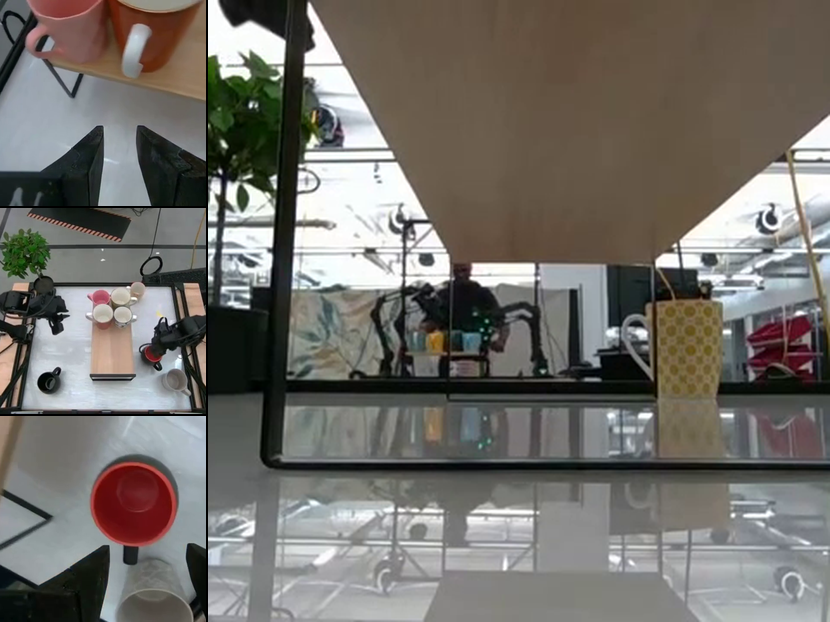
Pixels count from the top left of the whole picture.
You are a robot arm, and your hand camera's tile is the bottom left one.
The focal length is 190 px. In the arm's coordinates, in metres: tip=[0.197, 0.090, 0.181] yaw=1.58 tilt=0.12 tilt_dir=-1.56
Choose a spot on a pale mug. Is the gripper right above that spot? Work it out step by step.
Pale mug: at (153, 596)
Where the gripper would land: (150, 490)
Offset right in the picture ≈ 0.014 m
Offset up in the picture ≈ -0.173 m
Picture right, in the arm's axes = (cos(yaw), sin(yaw)) = (cos(1.58), sin(1.58)) = (-0.009, 1.000)
Picture up, in the arm's axes = (-sin(yaw), cos(yaw)) = (-1.000, -0.009)
Move = offset right · picture right + offset up · picture up = 0.014 · (-0.009, 1.000) + (-0.173) · (-1.000, -0.009) = (0.173, 0.016) m
Goal = tip + move = (0.197, 0.090) + (0.173, 0.016) = (0.370, 0.106) m
Length of the move = √(0.173² + 0.016²) = 0.174 m
Lined up (within 0.02 m)? 0.174 ≥ 0.02, so no
